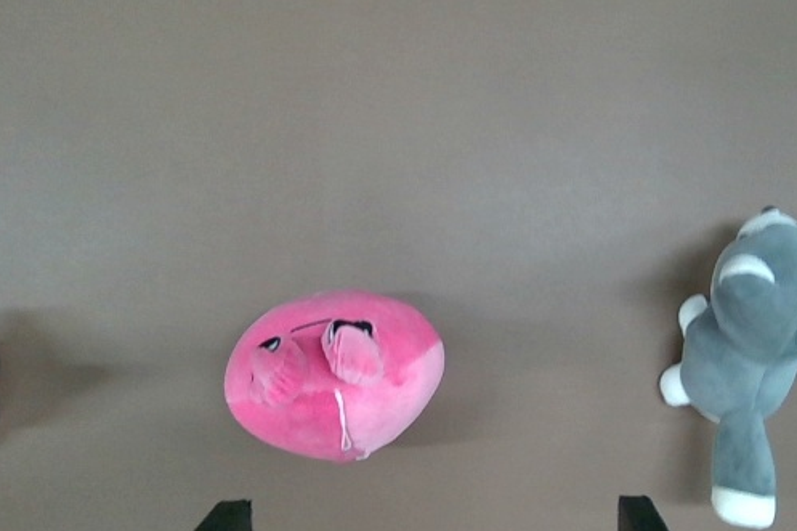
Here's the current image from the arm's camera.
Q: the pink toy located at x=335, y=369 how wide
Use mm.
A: 166mm.
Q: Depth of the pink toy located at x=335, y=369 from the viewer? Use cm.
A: 44.8cm.
